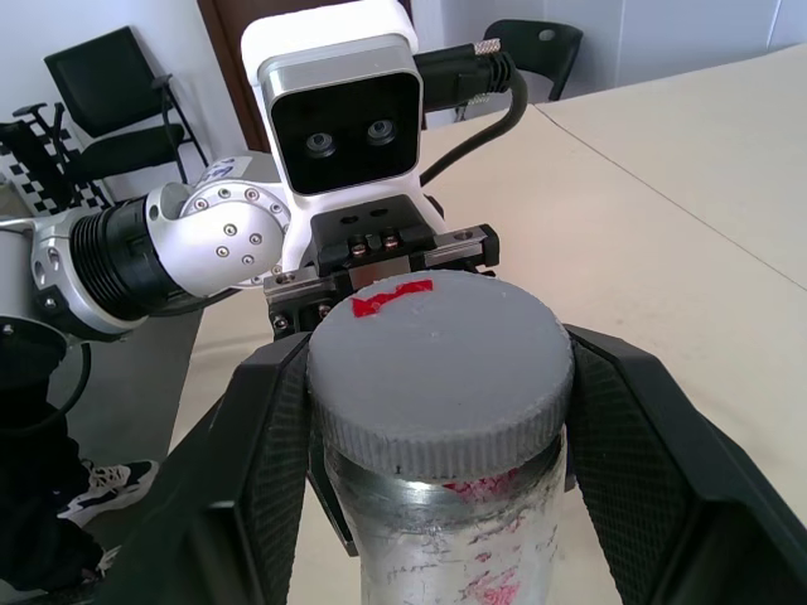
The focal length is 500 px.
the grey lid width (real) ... 4.4 cm
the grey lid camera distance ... 8.0 cm
